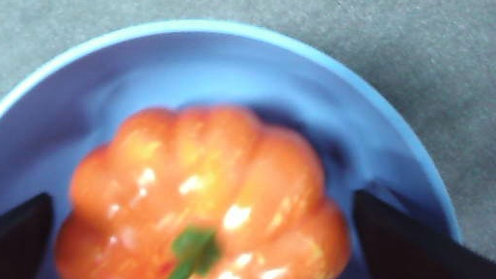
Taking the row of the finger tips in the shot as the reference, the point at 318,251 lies below it.
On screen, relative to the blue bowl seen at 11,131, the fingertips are lower.
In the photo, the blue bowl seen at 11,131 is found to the left of the gripper.
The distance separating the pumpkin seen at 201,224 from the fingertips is 1.6 cm.
